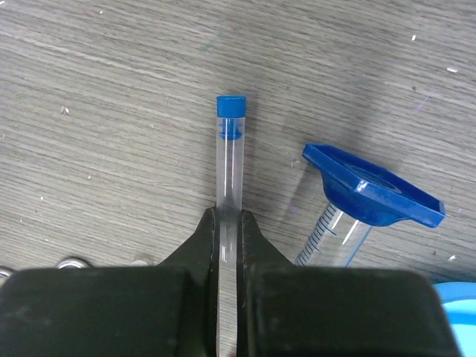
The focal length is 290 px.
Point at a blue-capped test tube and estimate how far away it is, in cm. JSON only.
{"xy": [230, 105], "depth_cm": 12.7}
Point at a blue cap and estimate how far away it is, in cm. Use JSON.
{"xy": [362, 189], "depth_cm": 9.0}
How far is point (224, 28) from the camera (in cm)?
12.8
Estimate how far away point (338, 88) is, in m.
0.130
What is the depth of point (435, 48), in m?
0.122
